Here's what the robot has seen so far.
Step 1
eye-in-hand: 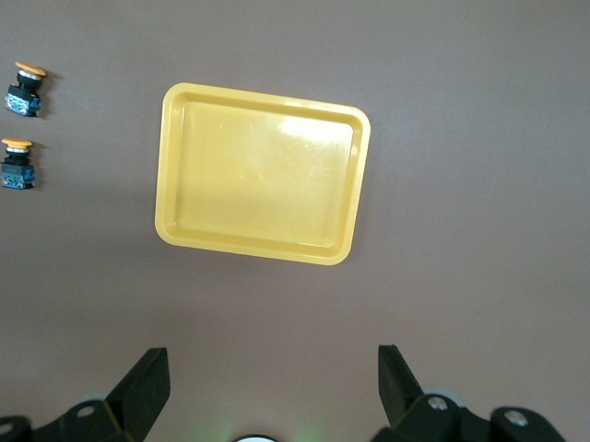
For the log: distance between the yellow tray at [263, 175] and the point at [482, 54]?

Just about 0.408 meters.

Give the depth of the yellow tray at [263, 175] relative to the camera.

Somewhere near 0.608 meters.

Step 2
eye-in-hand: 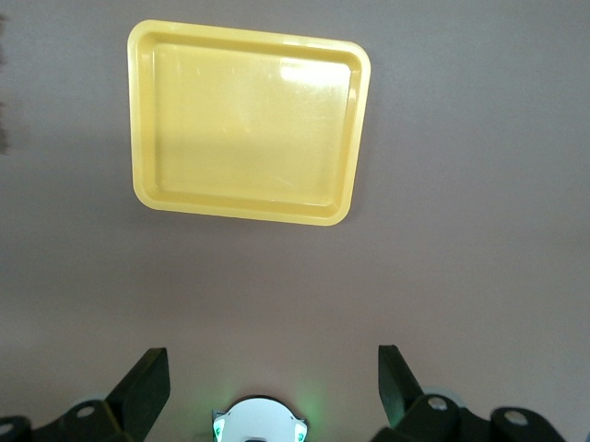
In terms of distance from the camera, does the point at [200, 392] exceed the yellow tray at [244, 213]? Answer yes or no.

yes

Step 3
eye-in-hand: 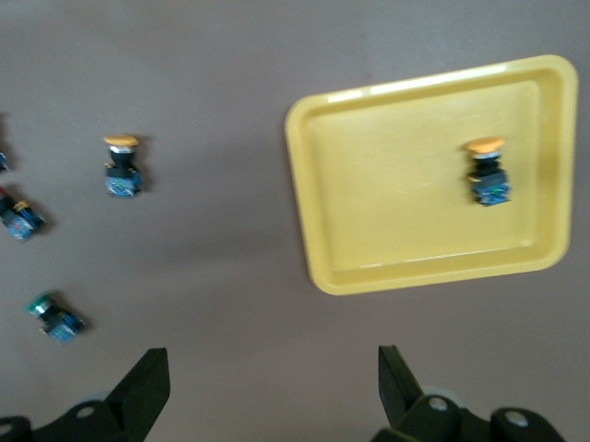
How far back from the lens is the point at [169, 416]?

Its depth is about 0.607 meters.

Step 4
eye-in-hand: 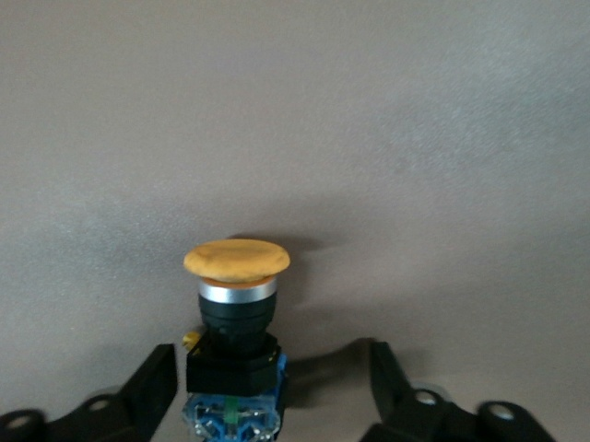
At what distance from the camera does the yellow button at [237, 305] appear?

I'd estimate 0.124 meters.

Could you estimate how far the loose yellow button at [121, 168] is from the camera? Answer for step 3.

Depth: 0.456 meters.

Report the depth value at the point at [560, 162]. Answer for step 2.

Approximately 0.548 meters.

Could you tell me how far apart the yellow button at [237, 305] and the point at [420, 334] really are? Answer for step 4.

Approximately 0.076 meters.

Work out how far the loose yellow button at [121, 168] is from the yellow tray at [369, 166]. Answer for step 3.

Best guess: 0.320 meters.

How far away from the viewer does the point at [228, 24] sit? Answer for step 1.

Its depth is about 0.564 meters.

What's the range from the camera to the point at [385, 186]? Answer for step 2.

0.564 meters.

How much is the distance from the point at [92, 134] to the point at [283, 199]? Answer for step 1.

Somewhere around 0.339 meters.

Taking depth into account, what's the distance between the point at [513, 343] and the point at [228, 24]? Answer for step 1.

My estimate is 0.759 meters.

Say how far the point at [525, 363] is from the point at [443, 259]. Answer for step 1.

I get 0.270 meters.

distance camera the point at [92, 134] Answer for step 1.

That's 0.595 meters.

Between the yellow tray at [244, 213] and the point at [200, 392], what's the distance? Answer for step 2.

Looks like 0.393 meters.

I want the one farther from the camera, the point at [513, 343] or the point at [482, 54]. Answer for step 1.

The farther one is the point at [513, 343].

